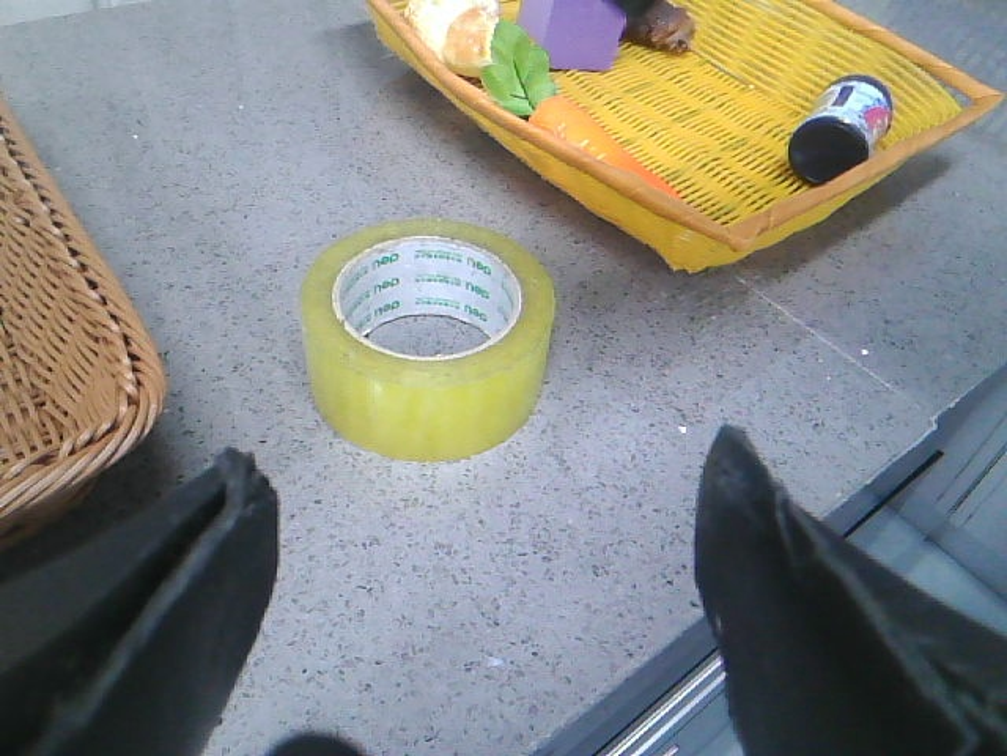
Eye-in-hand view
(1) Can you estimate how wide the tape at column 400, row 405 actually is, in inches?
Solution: Maybe 3.9 in.
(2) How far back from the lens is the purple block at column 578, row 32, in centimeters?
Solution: It's 55.6 cm away.
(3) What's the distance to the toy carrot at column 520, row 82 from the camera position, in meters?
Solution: I'd estimate 0.491 m.
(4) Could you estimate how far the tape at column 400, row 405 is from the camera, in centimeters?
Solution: It's about 30.6 cm away.
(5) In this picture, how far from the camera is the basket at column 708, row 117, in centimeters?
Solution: It's roughly 55.1 cm from the lens.
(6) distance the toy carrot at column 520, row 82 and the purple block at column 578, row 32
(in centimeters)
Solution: About 9.7 cm apart.
